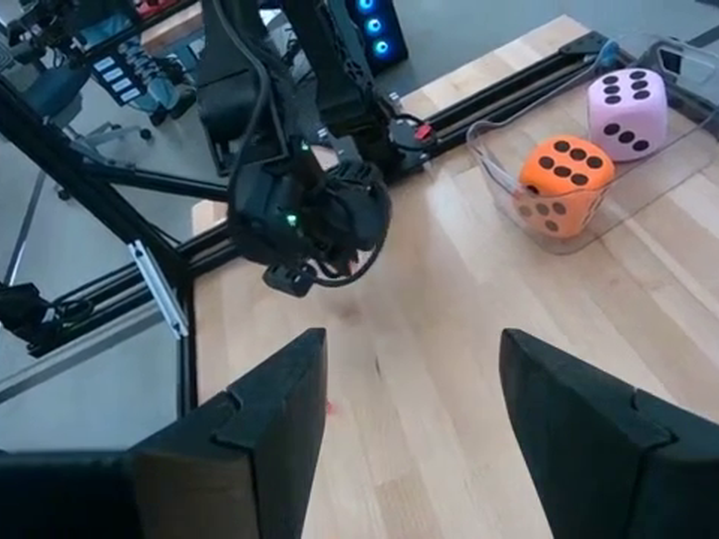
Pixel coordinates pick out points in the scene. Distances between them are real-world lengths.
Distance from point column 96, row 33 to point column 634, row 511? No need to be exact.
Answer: Best guess: 2172 mm.
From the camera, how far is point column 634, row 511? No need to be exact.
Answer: 61 mm or so.
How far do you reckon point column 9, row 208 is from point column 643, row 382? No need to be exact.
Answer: Close to 3834 mm.
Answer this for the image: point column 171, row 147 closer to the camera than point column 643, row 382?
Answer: Nope.
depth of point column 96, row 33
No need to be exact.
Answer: About 1778 mm from the camera.
